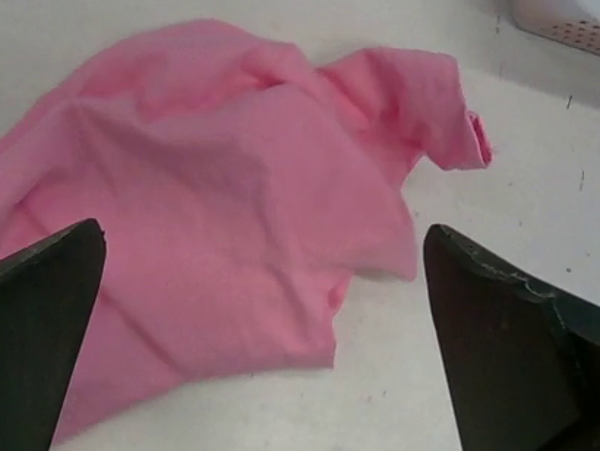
> How far away from the fingertips is the smooth pink cloth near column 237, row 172?
(A) 16.5 cm (B) 9.4 cm (C) 5.3 cm (D) 3.0 cm
(A)
